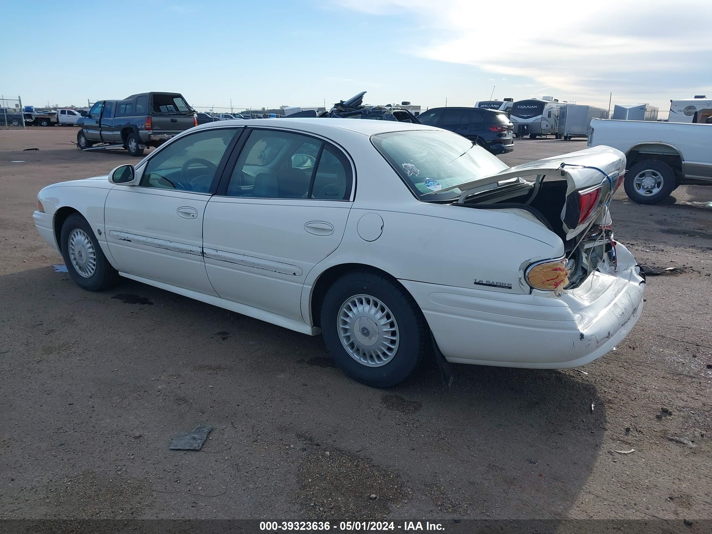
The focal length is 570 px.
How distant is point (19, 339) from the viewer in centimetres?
423

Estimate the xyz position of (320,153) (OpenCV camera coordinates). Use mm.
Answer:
(-227, -730, 3693)

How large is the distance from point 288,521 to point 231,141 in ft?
8.88

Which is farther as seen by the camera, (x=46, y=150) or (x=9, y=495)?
(x=46, y=150)

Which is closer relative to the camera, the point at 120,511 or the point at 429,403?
the point at 120,511

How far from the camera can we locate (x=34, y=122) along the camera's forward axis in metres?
44.7

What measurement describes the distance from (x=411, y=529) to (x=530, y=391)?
58.7 inches

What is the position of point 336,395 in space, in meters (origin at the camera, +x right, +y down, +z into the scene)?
(-0.12, 0.78, 3.49)

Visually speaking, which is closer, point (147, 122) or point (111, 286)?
point (111, 286)

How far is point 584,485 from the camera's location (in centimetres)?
268

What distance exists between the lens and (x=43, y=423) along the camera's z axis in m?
3.14

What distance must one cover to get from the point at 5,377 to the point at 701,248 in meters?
7.54

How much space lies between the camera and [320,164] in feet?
12.1

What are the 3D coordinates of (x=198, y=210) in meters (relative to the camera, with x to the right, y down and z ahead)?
(-1.13, -0.41, 4.11)

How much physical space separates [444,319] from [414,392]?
2.13ft

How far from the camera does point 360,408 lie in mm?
3340

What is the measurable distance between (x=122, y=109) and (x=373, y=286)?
1834 centimetres

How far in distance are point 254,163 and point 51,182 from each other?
9.91 m

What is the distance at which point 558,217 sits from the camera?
11.5 ft

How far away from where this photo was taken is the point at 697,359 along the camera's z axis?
3984 millimetres

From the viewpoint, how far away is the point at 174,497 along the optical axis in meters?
2.57

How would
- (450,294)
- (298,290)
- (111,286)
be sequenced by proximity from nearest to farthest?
(450,294)
(298,290)
(111,286)

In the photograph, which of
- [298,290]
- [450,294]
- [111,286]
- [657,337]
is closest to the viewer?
[450,294]
